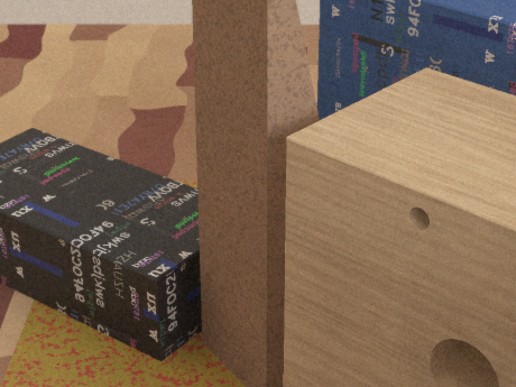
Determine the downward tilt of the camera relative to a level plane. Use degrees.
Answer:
29
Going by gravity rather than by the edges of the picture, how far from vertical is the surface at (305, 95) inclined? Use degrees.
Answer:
0
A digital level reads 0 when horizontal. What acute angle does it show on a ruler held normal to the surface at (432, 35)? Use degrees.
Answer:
0
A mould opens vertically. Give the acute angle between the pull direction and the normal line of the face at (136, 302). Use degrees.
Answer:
90
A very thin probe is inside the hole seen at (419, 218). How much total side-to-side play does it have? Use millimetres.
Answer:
7
